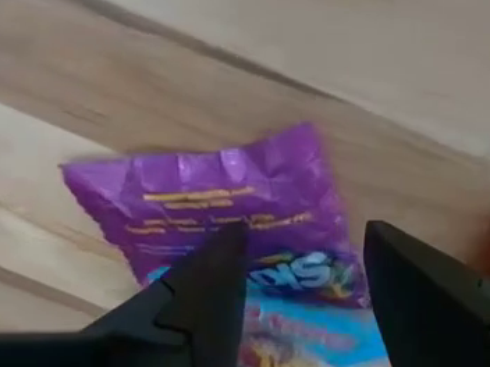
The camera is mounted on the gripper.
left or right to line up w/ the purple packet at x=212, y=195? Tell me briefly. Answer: Left, as far as I can tell.
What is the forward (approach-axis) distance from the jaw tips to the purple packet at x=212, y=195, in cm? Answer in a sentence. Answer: I'd say 2.4 centimetres.
